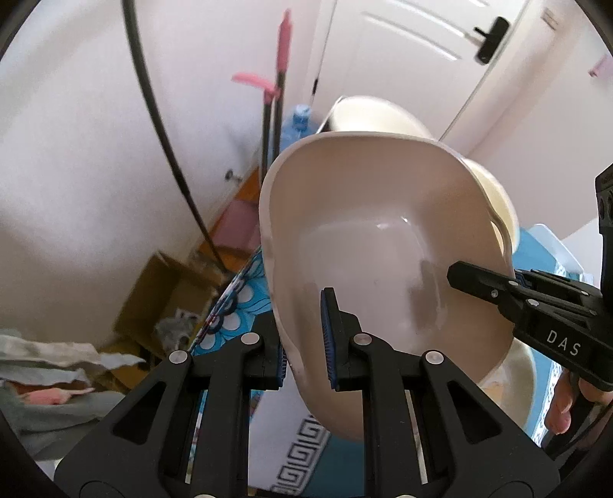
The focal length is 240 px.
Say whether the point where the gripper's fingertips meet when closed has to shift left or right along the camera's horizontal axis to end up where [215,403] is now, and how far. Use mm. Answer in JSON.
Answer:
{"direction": "left", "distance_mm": 23}

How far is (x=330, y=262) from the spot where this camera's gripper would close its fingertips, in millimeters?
38

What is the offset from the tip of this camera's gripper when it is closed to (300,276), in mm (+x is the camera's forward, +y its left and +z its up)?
(16, 2, 12)

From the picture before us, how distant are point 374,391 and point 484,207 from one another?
0.497 ft

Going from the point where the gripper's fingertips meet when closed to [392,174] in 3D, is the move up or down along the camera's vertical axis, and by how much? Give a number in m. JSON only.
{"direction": "up", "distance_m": 0.082}

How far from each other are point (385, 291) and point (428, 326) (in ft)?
0.151

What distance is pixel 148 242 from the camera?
56.3 centimetres

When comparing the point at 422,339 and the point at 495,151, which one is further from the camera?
the point at 495,151

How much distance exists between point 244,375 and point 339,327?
0.039m

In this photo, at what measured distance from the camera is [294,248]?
0.152m

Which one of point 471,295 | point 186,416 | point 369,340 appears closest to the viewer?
point 186,416

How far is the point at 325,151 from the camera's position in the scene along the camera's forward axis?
0.127 m

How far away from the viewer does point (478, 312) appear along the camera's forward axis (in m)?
0.130

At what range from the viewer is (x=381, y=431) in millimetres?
38

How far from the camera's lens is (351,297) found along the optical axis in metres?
0.153

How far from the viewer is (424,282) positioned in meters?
0.165

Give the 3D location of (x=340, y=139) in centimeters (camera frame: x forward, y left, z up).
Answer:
(12.4, -2.0, 5.8)

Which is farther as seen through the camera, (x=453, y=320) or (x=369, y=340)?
(x=453, y=320)

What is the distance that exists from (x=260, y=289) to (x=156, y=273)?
0.659 m

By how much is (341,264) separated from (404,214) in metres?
0.068

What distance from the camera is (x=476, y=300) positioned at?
0.448ft

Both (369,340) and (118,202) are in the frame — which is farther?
(118,202)

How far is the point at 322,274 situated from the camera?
0.506 feet

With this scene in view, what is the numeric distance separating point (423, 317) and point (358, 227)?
86 mm

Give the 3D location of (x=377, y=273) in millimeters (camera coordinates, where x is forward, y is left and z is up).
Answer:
(162, -52, -23)

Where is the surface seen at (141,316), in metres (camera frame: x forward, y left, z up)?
(0.614, 0.546, -0.251)

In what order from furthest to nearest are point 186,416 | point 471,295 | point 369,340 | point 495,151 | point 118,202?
1. point 495,151
2. point 118,202
3. point 471,295
4. point 369,340
5. point 186,416
